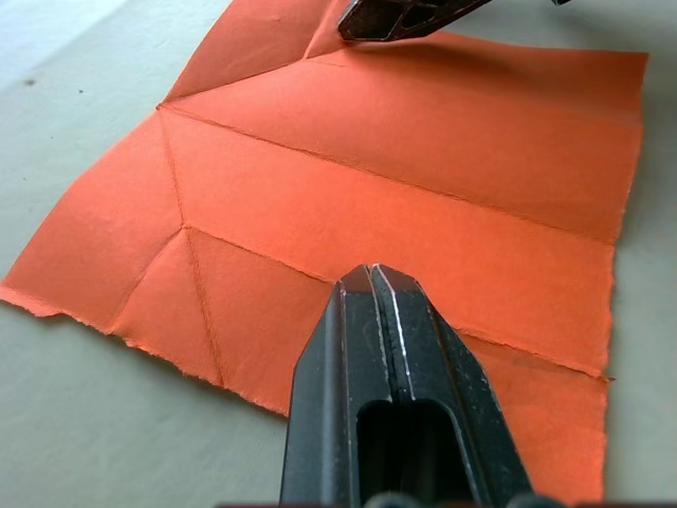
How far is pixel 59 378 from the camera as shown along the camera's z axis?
0.320 ft

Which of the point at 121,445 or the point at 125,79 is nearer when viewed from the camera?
the point at 121,445

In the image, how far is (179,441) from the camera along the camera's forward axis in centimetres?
8.8

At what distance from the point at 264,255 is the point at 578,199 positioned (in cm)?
8.4

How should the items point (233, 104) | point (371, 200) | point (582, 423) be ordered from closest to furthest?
point (582, 423) < point (371, 200) < point (233, 104)

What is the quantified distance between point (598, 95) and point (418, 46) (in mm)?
64

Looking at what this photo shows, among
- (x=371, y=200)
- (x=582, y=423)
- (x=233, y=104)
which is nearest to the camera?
(x=582, y=423)

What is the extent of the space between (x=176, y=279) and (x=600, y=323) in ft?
0.326

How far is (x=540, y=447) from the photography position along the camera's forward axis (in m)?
0.079

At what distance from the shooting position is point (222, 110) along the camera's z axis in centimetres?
14.0

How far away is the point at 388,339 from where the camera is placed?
6.7 cm

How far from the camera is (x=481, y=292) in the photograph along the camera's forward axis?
3.89 inches

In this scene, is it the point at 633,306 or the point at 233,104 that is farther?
the point at 233,104

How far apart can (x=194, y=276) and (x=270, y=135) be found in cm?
5.4

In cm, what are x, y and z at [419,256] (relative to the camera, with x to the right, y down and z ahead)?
(2.0, 0.1, 10.6)

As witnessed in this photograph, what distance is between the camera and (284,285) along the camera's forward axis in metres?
0.102

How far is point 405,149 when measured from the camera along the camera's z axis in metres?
0.126

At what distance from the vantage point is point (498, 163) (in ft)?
0.394

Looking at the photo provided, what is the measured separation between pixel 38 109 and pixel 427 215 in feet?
0.488

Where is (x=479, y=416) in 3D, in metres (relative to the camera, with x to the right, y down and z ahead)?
(0.020, 0.023, 0.058)

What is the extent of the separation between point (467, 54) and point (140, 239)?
12.6 centimetres

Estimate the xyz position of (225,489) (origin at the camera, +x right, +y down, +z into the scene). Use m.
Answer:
(-0.023, 0.047, 0.083)
